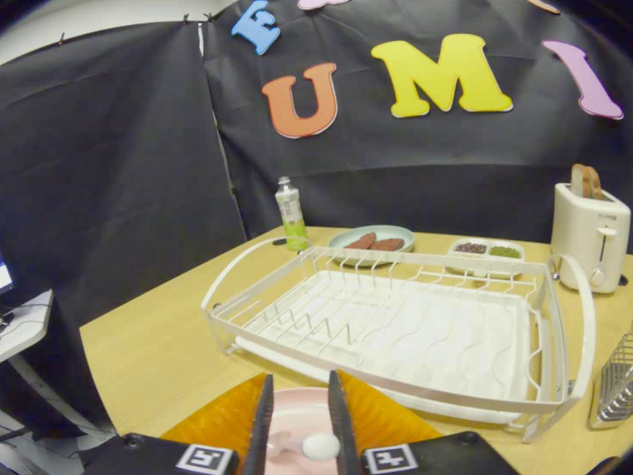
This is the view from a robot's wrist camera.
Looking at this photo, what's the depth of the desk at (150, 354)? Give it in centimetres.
about 33.7 centimetres
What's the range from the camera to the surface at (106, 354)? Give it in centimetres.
about 33.2 centimetres
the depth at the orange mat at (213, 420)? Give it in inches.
about 3.1 inches
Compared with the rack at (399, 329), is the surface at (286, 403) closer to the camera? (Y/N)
Y
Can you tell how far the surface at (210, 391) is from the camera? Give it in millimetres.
about 261 millimetres
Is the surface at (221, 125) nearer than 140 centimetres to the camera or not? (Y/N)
Y
